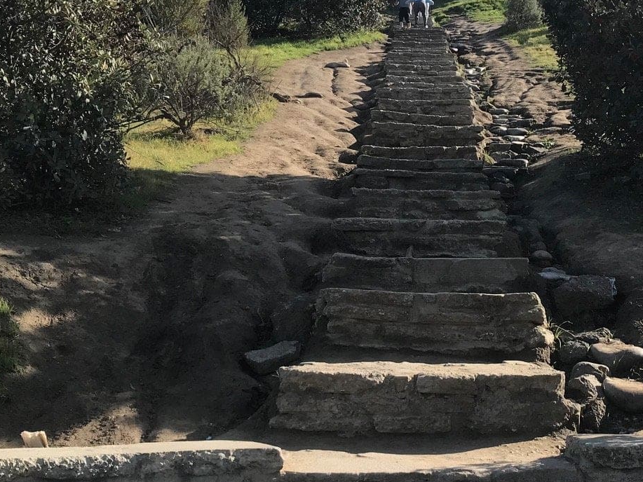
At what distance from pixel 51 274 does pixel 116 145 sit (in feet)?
5.20

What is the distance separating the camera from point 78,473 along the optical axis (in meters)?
4.63

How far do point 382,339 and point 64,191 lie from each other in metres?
3.11

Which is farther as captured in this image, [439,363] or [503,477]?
[439,363]

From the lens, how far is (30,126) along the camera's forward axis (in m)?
8.03

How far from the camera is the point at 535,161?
11.4 metres

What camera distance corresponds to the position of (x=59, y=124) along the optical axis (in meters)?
8.21

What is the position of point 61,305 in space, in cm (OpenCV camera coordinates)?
(-186, 47, 717)

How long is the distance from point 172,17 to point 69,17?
5982 mm

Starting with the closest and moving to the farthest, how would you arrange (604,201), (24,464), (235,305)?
(24,464) → (235,305) → (604,201)

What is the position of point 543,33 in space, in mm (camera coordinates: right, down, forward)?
(4848, -4545, 20899)

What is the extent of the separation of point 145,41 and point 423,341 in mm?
4356

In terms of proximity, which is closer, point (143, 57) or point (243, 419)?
point (243, 419)

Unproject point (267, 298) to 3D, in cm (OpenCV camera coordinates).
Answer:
(-42, 46, 777)

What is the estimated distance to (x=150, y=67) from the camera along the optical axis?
9236 mm

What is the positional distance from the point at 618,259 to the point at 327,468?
12.6 ft

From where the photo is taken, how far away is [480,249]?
27.9 feet

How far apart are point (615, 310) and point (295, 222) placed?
3138mm

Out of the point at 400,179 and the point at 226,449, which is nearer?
the point at 226,449

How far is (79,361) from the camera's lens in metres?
6.80

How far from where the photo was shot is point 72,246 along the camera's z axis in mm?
7838

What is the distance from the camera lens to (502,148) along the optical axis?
11.9 meters

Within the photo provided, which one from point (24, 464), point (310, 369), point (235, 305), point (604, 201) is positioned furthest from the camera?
point (604, 201)
